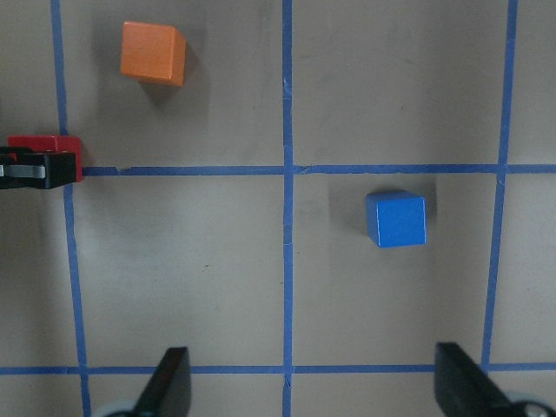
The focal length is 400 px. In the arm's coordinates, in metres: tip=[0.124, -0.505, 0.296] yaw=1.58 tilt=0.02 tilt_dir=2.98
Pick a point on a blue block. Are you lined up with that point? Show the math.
Blue block: at (396, 217)
Spot straight below the gripper: (290, 235)
Offset right in the picture ≈ 0.105 m
Offset up in the picture ≈ 0.024 m
Picture right, in the arm's axes = (cos(yaw), sin(yaw)) = (cos(1.58), sin(1.58)) = (-0.009, 1.000)
Picture up, in the arm's axes = (-sin(yaw), cos(yaw)) = (-1.000, -0.009)
Move = offset right · picture right + offset up · picture up = 0.105 · (-0.009, 1.000) + 0.024 · (-1.000, -0.009) = (-0.025, 0.105) m
Target = tip + move = (0.124, -0.505) + (-0.025, 0.105) = (0.099, -0.400) m
Length of the move = √((-0.025)² + 0.105²) = 0.108 m
Lined up (within 0.02 m)? 0.108 ≥ 0.02, so no
